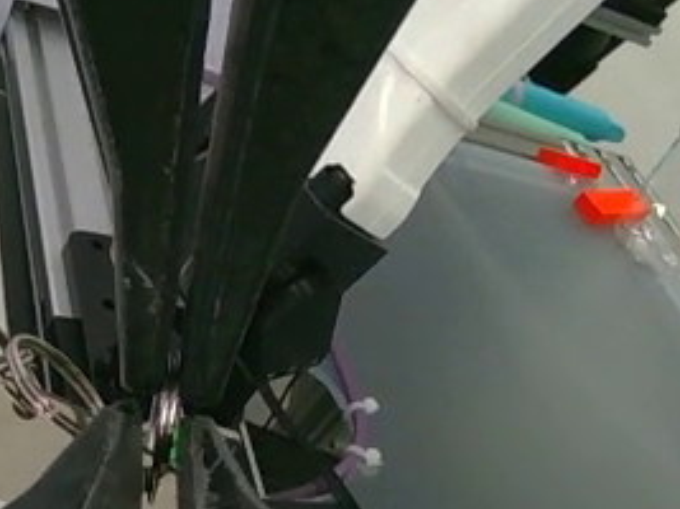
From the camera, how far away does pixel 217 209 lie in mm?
123

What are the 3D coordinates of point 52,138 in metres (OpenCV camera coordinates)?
(-0.160, -0.064, 0.545)

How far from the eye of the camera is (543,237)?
768 mm

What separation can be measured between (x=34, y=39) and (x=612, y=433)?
42.4 centimetres

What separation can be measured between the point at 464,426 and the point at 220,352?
17.00 inches

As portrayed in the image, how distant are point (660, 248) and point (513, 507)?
0.368m

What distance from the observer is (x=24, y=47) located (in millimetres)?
593

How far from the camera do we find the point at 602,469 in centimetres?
59.2

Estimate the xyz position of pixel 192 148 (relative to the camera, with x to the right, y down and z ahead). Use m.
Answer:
(-0.018, -0.012, 0.118)

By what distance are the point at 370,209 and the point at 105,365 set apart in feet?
0.490

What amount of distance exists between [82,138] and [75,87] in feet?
0.159

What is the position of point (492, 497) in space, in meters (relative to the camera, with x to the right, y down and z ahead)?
(0.076, 0.124, 0.520)

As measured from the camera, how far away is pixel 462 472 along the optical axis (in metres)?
0.523

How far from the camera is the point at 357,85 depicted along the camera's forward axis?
0.113 meters

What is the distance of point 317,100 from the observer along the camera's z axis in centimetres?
11.4

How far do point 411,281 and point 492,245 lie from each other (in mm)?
109

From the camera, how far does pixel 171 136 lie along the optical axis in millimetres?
115

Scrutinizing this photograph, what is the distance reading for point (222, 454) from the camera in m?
0.121
